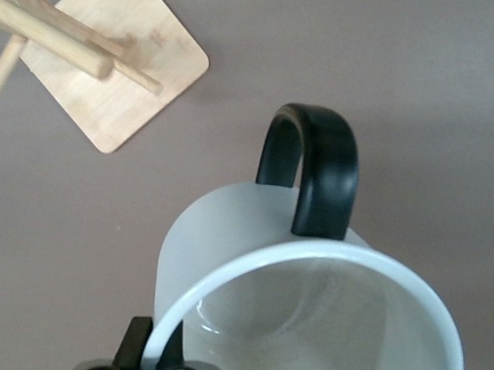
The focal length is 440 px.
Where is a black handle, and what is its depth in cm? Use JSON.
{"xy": [313, 135], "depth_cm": 12.2}
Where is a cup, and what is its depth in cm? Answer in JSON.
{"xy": [281, 295], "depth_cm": 20.7}
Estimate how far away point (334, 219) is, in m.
0.120
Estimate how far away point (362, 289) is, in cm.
17.7
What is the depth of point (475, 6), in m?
0.456
